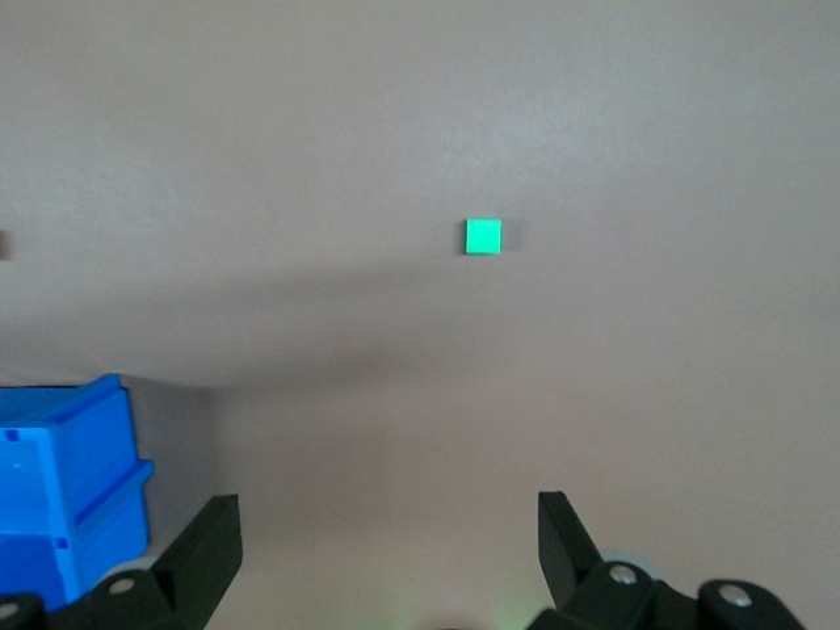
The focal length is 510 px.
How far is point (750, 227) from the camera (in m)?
0.534
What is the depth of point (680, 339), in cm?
56.9
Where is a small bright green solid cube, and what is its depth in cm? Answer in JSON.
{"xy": [482, 230], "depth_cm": 52.7}
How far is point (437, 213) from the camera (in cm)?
55.1
